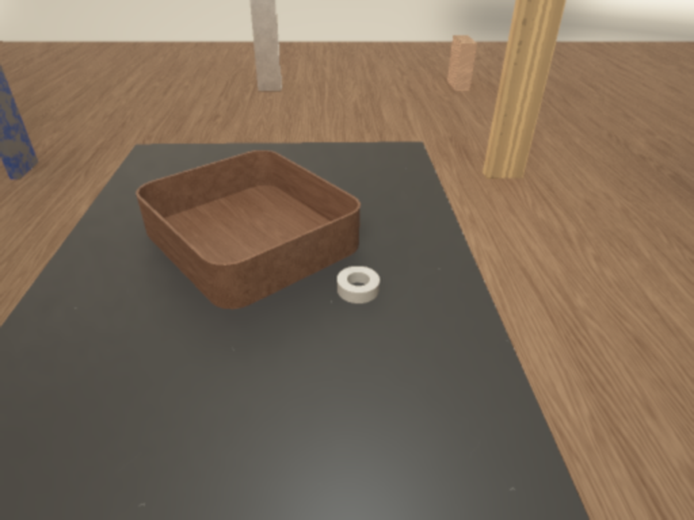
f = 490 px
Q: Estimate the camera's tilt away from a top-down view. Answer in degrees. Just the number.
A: 54
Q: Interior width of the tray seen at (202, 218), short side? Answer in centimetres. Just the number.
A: 24.7
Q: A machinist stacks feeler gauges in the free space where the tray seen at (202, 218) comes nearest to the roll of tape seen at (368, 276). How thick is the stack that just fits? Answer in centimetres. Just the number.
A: 4.0
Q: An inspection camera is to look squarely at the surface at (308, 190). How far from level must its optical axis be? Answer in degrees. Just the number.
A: 0
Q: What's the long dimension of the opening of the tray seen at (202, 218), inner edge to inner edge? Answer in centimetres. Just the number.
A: 27.4
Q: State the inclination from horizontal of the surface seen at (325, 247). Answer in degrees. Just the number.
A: 90
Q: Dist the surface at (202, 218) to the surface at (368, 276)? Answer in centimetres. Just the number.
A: 32.1
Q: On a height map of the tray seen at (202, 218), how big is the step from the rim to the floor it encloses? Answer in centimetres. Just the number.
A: 6.9
